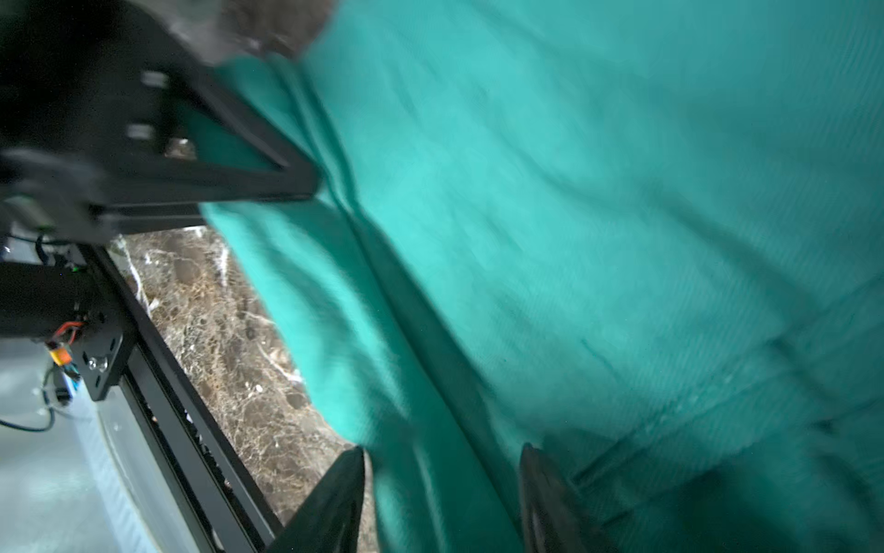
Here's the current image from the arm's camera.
| lateral correction for the fabric at pixel 578,263 | Right |
| the fabric at pixel 578,263 camera distance | 10.6 cm |
